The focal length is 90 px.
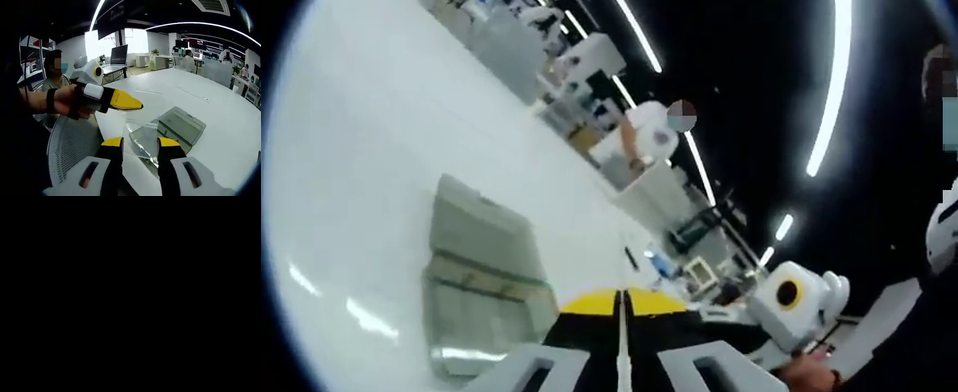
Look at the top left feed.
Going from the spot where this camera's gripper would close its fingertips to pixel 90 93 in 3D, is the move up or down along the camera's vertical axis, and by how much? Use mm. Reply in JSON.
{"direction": "up", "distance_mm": 65}

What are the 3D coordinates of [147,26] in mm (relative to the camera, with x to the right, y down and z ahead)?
(577, -4289, 3651)

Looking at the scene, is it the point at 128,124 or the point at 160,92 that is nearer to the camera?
the point at 128,124

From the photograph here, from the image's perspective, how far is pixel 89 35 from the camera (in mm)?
2771

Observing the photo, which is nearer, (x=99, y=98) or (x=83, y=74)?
(x=99, y=98)

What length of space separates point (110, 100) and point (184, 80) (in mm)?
799

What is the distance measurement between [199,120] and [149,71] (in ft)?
12.607

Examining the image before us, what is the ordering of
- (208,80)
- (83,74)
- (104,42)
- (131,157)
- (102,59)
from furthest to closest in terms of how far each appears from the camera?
(104,42)
(102,59)
(208,80)
(131,157)
(83,74)

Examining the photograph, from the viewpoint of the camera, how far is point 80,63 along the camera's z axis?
15.5cm

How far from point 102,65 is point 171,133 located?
250.9cm

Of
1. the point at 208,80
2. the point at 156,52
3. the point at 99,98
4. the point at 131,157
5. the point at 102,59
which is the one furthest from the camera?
the point at 156,52

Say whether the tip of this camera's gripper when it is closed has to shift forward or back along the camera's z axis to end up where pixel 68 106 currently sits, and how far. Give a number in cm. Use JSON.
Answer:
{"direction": "forward", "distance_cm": 1.9}

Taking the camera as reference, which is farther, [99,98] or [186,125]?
[186,125]

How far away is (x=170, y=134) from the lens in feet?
0.834

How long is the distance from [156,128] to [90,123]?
0.302 m

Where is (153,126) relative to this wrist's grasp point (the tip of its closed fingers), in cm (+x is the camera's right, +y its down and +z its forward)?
(1.3, -1.4, -0.1)

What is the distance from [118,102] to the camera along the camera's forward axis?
0.127 metres

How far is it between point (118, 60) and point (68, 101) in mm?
890

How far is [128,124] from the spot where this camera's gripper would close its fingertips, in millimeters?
30

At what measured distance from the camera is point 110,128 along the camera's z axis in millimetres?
329

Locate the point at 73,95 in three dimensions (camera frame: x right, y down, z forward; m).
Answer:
(-0.133, -0.007, 0.141)

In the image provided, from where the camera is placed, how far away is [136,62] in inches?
177.11

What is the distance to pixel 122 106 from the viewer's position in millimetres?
128

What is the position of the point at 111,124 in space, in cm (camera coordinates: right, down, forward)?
(-11.3, 10.5, 34.6)

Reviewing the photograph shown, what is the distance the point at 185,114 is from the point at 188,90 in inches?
13.19

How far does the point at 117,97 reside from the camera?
128mm

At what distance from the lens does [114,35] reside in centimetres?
339.2
